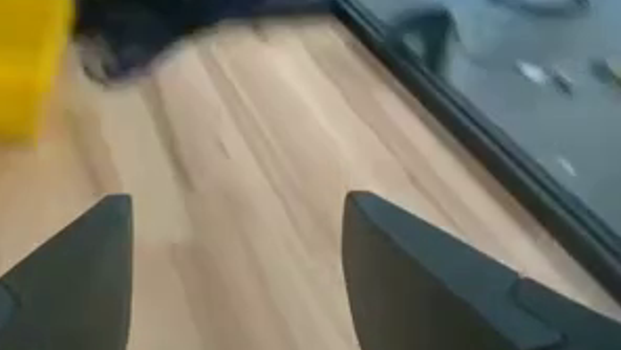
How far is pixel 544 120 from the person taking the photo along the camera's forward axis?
2.323 meters

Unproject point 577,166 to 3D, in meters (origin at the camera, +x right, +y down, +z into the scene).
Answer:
(0.751, -0.033, 2.134)

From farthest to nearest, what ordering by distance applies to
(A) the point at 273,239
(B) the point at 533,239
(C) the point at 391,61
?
(C) the point at 391,61
(B) the point at 533,239
(A) the point at 273,239

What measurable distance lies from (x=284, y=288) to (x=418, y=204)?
14.2cm

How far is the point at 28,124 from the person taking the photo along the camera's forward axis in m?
0.506

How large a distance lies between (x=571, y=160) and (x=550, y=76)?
1.678ft

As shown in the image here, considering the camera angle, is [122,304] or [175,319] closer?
[122,304]

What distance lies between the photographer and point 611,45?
283.6cm

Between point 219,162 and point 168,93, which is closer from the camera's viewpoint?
point 219,162

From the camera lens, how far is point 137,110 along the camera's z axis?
1.903 ft

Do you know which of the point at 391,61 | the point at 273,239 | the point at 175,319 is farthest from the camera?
the point at 391,61

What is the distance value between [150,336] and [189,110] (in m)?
0.244

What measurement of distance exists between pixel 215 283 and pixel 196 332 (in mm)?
40

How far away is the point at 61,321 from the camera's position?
6.2cm

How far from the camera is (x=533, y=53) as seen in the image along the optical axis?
2.704m

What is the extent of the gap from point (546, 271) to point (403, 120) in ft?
0.605

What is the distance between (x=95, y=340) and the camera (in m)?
0.074

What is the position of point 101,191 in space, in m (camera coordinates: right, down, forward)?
(-0.155, 0.013, 0.490)

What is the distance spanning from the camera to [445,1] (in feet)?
9.794

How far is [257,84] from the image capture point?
641mm

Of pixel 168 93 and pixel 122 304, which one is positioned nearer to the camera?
pixel 122 304

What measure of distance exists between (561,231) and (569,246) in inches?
0.48

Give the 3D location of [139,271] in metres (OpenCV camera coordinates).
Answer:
(-0.112, 0.063, 0.439)
